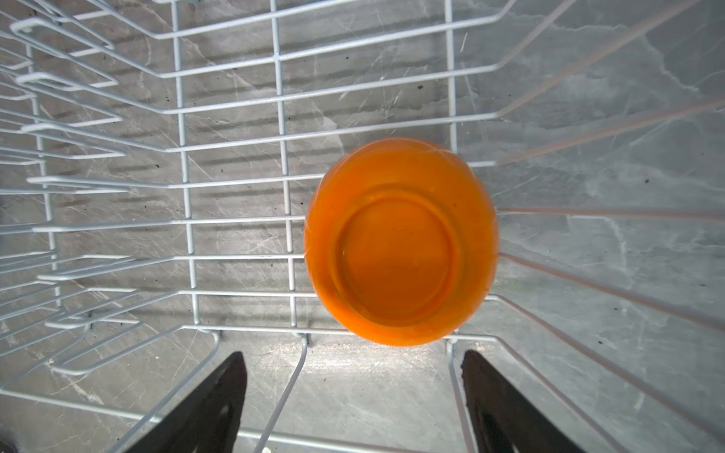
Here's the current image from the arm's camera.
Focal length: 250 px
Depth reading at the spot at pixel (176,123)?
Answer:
I'd say 0.217 m.
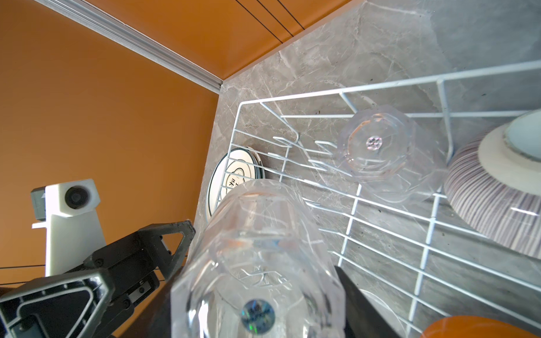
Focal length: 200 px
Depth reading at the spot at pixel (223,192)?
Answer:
I'd say 0.495 m.
